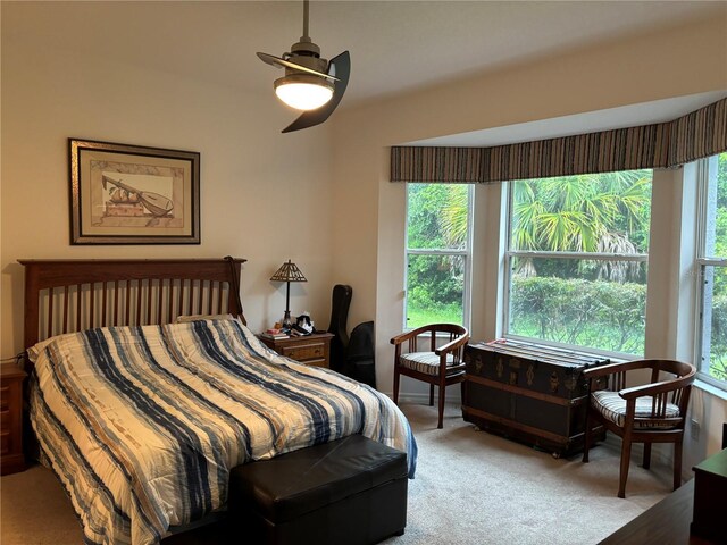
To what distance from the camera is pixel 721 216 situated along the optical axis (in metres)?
3.37

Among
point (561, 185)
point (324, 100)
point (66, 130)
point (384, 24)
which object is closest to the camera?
point (324, 100)

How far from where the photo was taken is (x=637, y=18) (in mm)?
2883

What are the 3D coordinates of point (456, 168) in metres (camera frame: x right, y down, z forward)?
(0.81, -0.91, 4.73)

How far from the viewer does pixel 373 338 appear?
4836mm

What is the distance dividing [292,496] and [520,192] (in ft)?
11.1

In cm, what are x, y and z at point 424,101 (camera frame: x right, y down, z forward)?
(50, -141, 444)

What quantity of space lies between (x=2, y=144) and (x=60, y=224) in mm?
600

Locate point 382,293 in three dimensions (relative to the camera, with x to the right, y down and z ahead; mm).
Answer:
(169, 189, 4844)

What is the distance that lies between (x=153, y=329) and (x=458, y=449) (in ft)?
7.61

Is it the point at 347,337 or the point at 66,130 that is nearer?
the point at 66,130

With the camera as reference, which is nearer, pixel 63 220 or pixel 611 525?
pixel 611 525

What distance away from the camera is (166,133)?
13.6 feet

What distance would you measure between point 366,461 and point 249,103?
10.6 ft

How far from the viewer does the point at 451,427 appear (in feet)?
14.0

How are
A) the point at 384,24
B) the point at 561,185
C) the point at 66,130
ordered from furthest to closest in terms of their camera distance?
the point at 561,185 > the point at 66,130 > the point at 384,24

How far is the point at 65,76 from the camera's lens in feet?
12.1

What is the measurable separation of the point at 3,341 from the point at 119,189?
4.20 feet

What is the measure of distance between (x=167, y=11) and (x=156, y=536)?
2641 millimetres

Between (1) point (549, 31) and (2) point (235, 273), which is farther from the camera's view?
(2) point (235, 273)

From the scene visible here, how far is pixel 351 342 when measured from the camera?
475 cm

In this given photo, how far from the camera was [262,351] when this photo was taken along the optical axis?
13.0ft

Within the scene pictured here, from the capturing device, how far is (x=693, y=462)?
3363 mm
